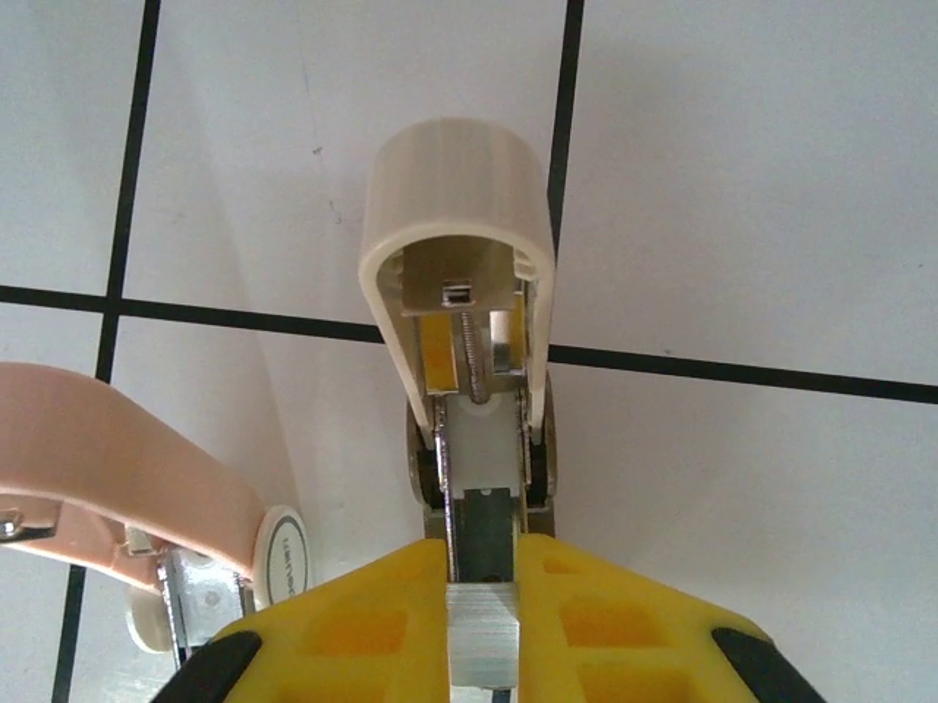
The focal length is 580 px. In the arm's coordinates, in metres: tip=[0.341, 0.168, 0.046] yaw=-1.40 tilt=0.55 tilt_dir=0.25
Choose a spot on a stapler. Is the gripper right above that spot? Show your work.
Stapler: pixel (466, 440)
Where the gripper would land: (484, 551)
Error right in the image: about -0.002 m
Error up in the image: about 0.021 m
Image right, in the arm's axes = (cos(yaw), sin(yaw)) = (cos(-1.40), sin(-1.40)) = (0.170, -0.985)
Image up, in the arm's axes = (-sin(yaw), cos(yaw)) = (0.985, 0.170)
Move = error right * image right + error up * image up = -0.002 * (0.170, -0.985) + 0.021 * (0.985, 0.170) = (0.020, 0.006) m
Target = tip + move = (0.341, 0.168) + (0.020, 0.006) = (0.361, 0.174) m
Length of the move = sqrt(0.020^2 + 0.006^2) = 0.021 m
Lined up (within 0.02 m)? 0.021 >= 0.02, so no
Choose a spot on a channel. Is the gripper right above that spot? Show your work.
Channel: pixel (484, 523)
Where the gripper would land: (484, 551)
Error right in the image: about 0.001 m
Error up in the image: about 0.005 m
Image right, in the arm's axes = (cos(yaw), sin(yaw)) = (cos(-1.40), sin(-1.40)) = (0.170, -0.985)
Image up, in the arm's axes = (-sin(yaw), cos(yaw)) = (0.985, 0.170)
Move = error right * image right + error up * image up = 0.001 * (0.170, -0.985) + 0.005 * (0.985, 0.170) = (0.005, 0.000) m
Target = tip + move = (0.341, 0.168) + (0.005, 0.000) = (0.346, 0.168) m
Length of the move = sqrt(0.005^2 + 0.000^2) = 0.005 m
Lined up (within 0.02 m)? 0.005 < 0.02, so yes
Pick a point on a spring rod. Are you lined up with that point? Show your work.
Spring rod: pixel (472, 359)
Where the gripper would land: (484, 551)
Error right in the image: about 0.001 m
Error up in the image: about 0.033 m
Image right, in the arm's axes = (cos(yaw), sin(yaw)) = (cos(-1.40), sin(-1.40)) = (0.170, -0.985)
Image up, in the arm's axes = (-sin(yaw), cos(yaw)) = (0.985, 0.170)
Move = error right * image right + error up * image up = 0.001 * (0.170, -0.985) + 0.033 * (0.985, 0.170) = (0.033, 0.005) m
Target = tip + move = (0.341, 0.168) + (0.033, 0.005) = (0.374, 0.173) m
Length of the move = sqrt(0.033^2 + 0.005^2) = 0.033 m
Lined up (within 0.02 m)? 0.033 >= 0.02, so no
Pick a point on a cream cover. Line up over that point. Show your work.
Cream cover: pixel (458, 191)
Where the gripper would land: (484, 551)
Error right in the image: about 0.001 m
Error up in the image: about 0.048 m
Image right, in the arm's axes = (cos(yaw), sin(yaw)) = (cos(-1.40), sin(-1.40)) = (0.170, -0.985)
Image up, in the arm's axes = (-sin(yaw), cos(yaw)) = (0.985, 0.170)
Move = error right * image right + error up * image up = 0.001 * (0.170, -0.985) + 0.048 * (0.985, 0.170) = (0.047, 0.007) m
Target = tip + move = (0.341, 0.168) + (0.047, 0.007) = (0.388, 0.175) m
Length of the move = sqrt(0.047^2 + 0.007^2) = 0.048 m
Lined up already (within 0.02 m)? 0.048 >= 0.02, so no
